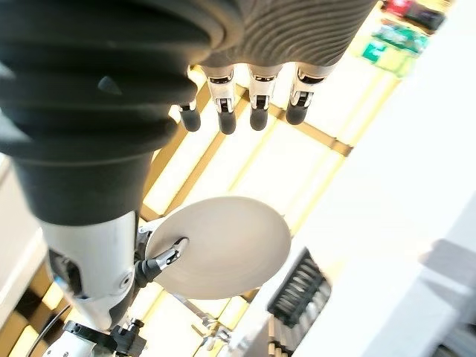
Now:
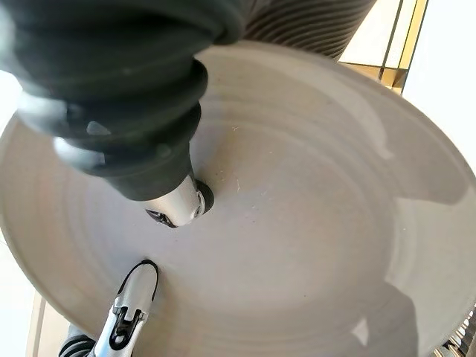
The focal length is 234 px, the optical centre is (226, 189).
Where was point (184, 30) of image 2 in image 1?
on the gripper
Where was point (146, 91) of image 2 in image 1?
on the gripper
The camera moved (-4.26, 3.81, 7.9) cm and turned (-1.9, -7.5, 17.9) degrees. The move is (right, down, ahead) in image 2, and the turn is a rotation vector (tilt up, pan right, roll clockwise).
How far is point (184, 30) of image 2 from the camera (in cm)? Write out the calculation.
Same point in image 1: it moves with the camera, so can't triangulate
Depth by eye ≈ 5.3 cm
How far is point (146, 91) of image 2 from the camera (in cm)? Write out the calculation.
Same point in image 1: it moves with the camera, so can't triangulate
Depth by eye ≈ 6.2 cm
